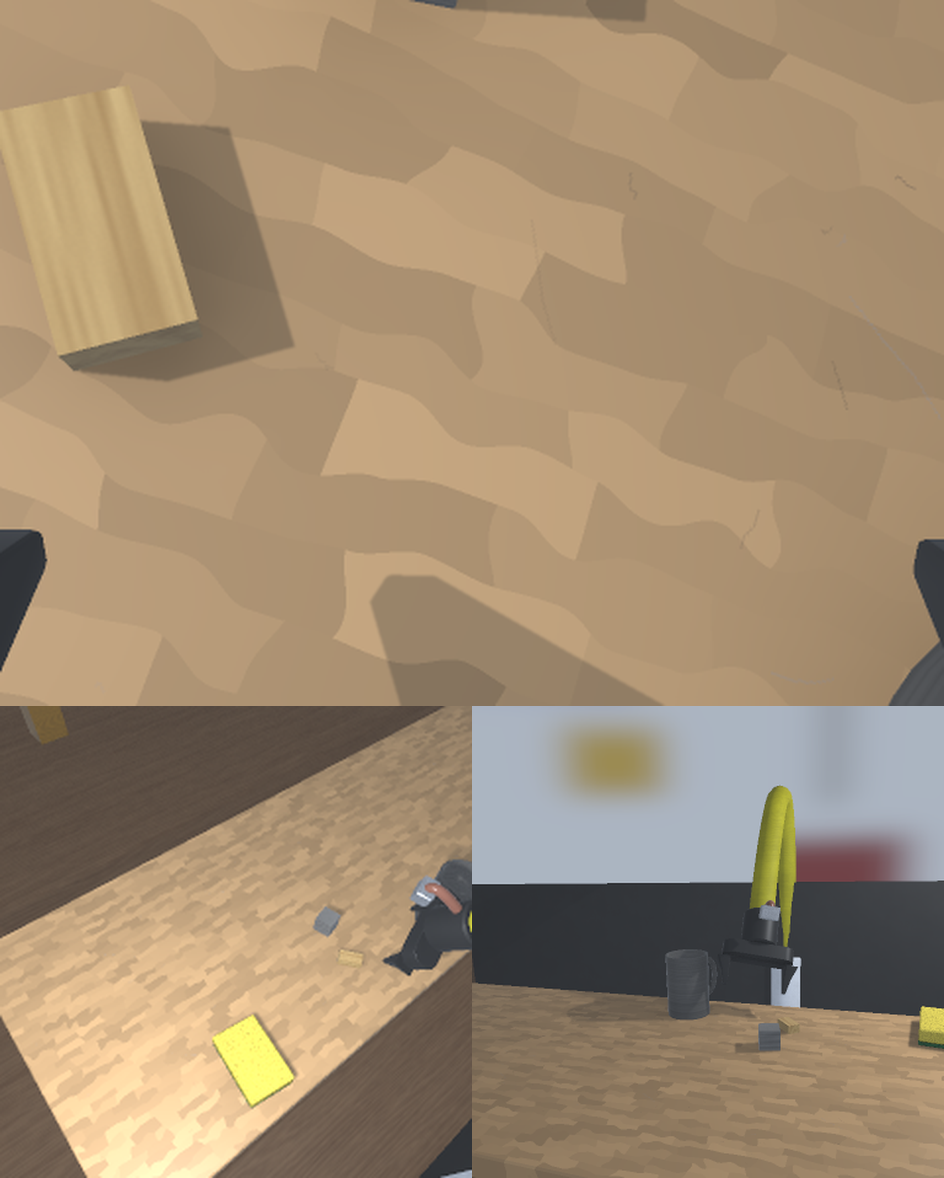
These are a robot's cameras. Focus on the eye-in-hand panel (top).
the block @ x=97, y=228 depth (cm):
16.1
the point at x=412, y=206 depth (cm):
18.7
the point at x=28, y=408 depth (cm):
16.9
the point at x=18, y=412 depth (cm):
16.8
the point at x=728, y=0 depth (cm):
20.6
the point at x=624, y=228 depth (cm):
19.4
